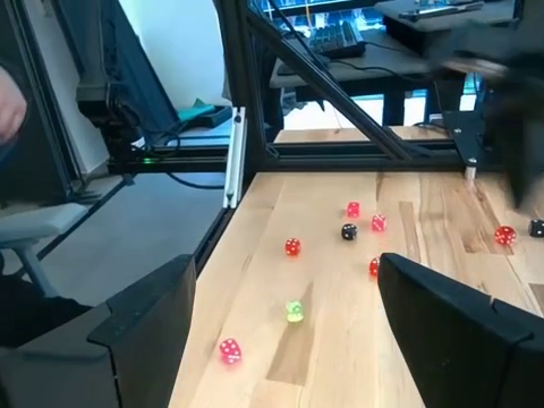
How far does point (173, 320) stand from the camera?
8.5cm

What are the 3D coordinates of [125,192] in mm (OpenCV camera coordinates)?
(-973, -79, 2385)

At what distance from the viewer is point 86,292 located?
1562mm

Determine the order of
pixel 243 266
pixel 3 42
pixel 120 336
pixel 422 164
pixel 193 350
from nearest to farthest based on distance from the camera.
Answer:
pixel 120 336 → pixel 193 350 → pixel 243 266 → pixel 422 164 → pixel 3 42

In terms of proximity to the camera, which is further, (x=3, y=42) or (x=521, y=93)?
(x=3, y=42)

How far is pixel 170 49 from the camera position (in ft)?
10.085

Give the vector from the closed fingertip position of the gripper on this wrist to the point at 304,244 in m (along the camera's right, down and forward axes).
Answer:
(0.030, 0.027, 0.311)

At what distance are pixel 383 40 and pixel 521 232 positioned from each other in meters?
0.754

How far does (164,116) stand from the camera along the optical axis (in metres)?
2.923

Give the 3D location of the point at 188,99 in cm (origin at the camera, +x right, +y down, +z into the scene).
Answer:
(-76.2, -95.5, 330.5)

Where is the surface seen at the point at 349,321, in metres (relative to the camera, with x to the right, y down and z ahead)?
(0.067, 0.102, 0.321)

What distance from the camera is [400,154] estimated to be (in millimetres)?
533

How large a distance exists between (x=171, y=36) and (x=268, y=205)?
9.850 ft

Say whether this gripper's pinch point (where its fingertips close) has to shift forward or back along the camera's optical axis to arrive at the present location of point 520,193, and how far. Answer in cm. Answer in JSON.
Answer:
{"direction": "forward", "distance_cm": 12.5}

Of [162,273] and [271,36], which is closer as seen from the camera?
[162,273]

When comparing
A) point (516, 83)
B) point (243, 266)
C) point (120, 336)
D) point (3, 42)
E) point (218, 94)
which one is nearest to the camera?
point (120, 336)

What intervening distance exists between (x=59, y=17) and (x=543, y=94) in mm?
2483

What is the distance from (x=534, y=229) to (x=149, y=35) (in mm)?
3260

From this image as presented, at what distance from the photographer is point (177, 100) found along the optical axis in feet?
10.835

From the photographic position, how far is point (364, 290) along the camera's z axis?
1.145 feet

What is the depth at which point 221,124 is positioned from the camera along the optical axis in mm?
3193

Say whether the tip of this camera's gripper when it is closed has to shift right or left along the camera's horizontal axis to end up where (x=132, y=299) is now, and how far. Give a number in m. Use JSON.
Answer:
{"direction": "left", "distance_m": 0.035}

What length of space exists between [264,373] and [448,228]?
262 mm

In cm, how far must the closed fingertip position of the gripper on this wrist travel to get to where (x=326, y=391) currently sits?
20.1

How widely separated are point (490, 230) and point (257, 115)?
33.3 centimetres

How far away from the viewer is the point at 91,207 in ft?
7.367

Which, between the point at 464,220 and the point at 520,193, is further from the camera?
the point at 464,220
